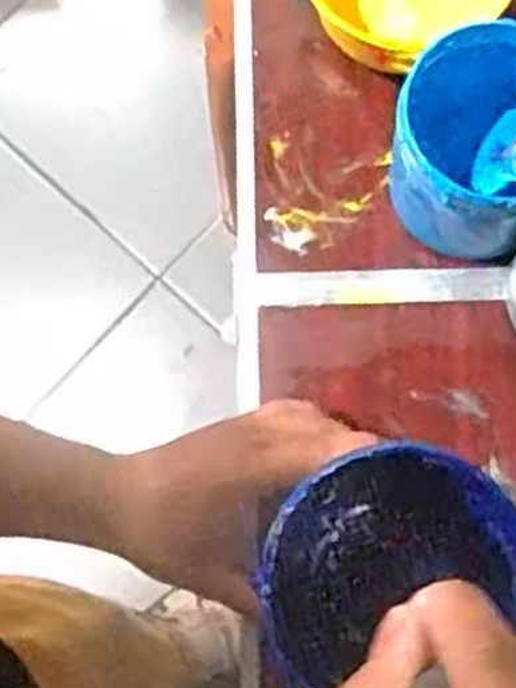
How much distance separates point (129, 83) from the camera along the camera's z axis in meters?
1.661

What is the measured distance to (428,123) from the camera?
49.0cm

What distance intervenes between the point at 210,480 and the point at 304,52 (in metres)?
0.255

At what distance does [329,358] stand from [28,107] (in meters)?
1.326

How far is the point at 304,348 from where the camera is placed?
1.654 feet

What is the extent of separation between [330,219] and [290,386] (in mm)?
93

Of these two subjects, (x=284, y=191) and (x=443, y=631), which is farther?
(x=284, y=191)

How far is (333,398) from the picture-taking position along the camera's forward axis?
50.0cm

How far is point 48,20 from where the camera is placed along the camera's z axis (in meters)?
1.588

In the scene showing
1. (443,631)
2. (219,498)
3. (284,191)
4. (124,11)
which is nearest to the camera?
(443,631)

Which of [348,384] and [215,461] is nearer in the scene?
[215,461]

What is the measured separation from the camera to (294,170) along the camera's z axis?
52.2cm

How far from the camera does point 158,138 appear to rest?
171.2 centimetres

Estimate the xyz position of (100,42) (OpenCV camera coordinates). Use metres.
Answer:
(-0.258, -0.505, 1.620)

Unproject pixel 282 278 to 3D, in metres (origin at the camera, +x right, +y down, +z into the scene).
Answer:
(0.014, -0.035, 0.514)

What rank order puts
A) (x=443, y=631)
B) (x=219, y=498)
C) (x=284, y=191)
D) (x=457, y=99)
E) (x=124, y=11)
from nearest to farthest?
(x=443, y=631) → (x=219, y=498) → (x=457, y=99) → (x=284, y=191) → (x=124, y=11)

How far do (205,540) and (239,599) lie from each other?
0.034 metres

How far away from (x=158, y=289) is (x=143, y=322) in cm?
4.6

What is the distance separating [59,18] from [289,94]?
1197mm

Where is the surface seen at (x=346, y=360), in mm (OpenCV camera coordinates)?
(47, 8, 502)

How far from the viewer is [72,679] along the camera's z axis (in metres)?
0.507

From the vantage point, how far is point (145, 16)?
1.581 metres

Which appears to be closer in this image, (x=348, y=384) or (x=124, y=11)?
(x=348, y=384)
